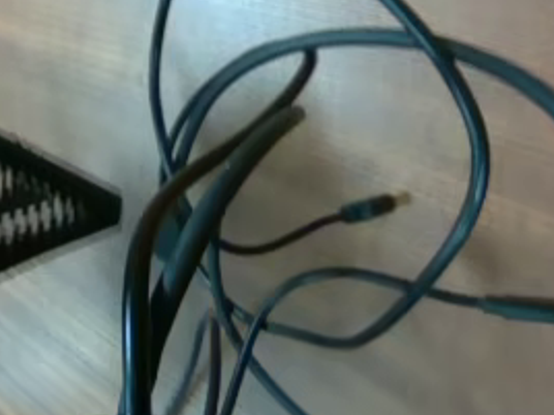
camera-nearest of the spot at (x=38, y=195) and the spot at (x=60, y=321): spot at (x=38, y=195)
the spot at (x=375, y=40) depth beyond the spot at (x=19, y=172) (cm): 9.0
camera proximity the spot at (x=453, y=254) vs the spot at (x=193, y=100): spot at (x=453, y=254)
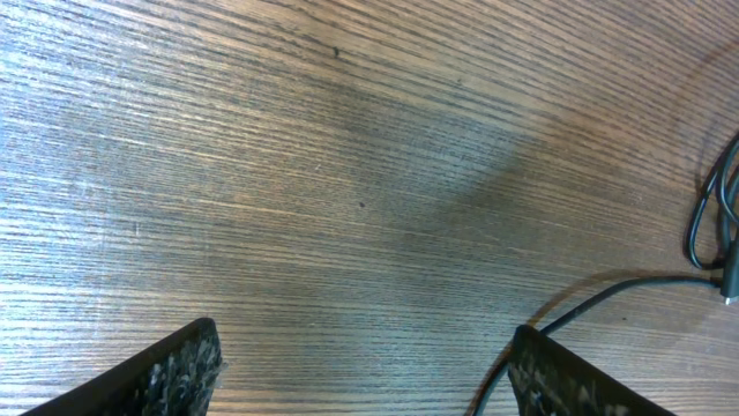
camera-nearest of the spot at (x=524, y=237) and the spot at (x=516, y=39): spot at (x=516, y=39)
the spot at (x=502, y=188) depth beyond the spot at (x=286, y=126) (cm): 3.4
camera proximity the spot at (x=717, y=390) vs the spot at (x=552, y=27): spot at (x=552, y=27)
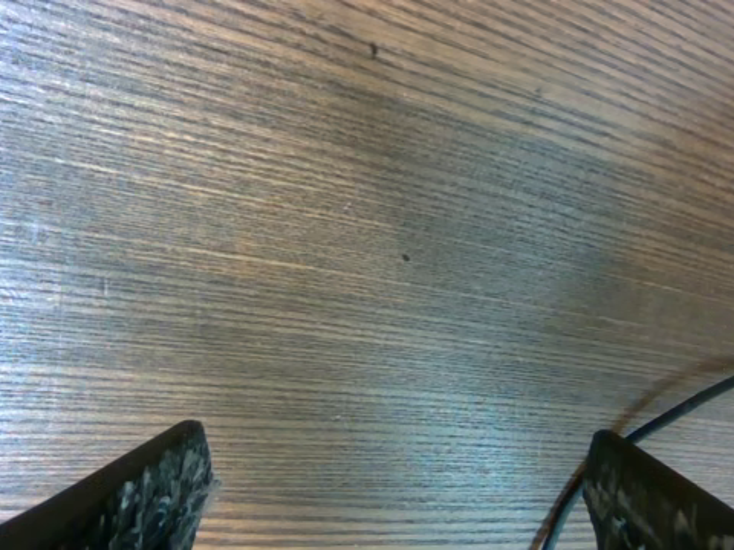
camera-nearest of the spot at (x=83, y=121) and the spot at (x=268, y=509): spot at (x=83, y=121)
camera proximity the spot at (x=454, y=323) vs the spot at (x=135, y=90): spot at (x=135, y=90)
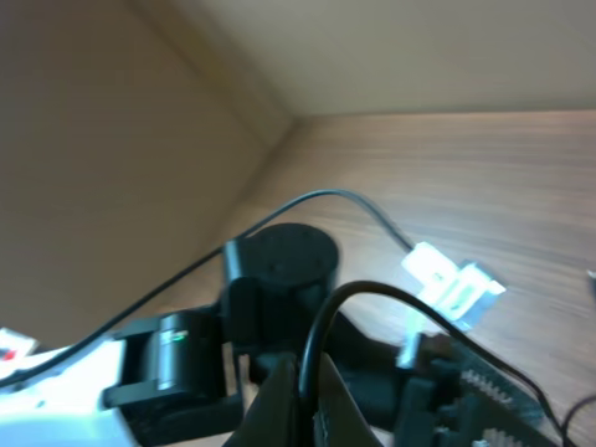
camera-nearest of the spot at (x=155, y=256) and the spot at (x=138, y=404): spot at (x=138, y=404)
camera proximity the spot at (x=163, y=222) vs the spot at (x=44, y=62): spot at (x=44, y=62)
